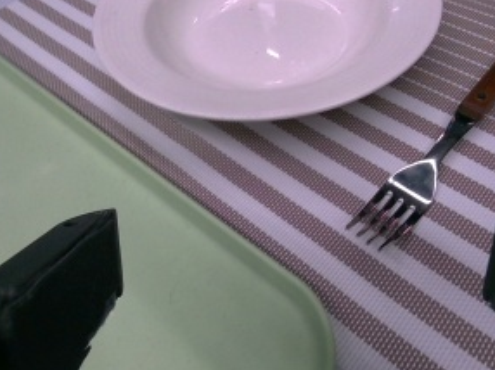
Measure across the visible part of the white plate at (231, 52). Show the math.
True size ≈ 17.7 cm
Edge pixels: (97, 53), (423, 53)
Apparent size = 423 − 97 = 326 px
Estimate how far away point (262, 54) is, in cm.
24.4
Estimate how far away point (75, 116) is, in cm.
21.8
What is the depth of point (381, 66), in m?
0.194
